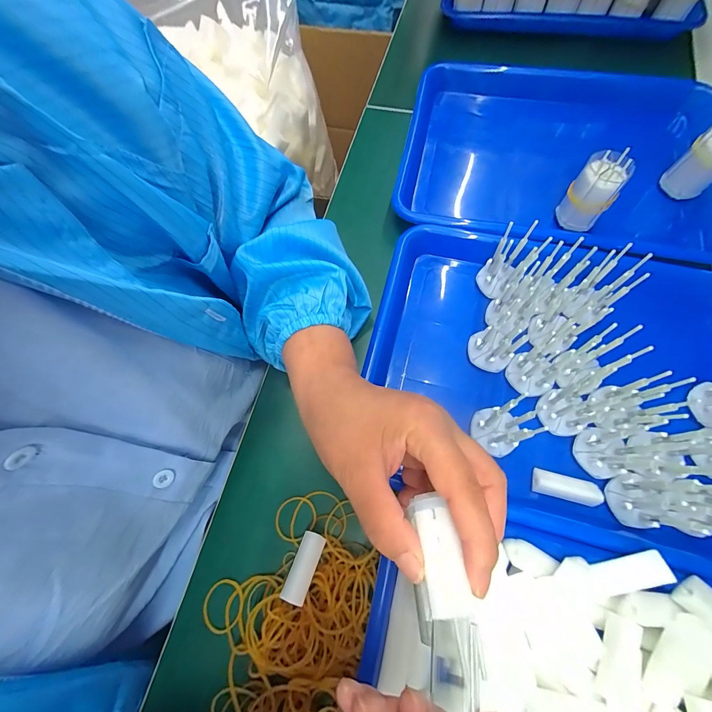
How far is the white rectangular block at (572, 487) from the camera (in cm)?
26.3
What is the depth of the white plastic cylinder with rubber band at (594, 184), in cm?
32.7
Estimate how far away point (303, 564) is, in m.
0.243
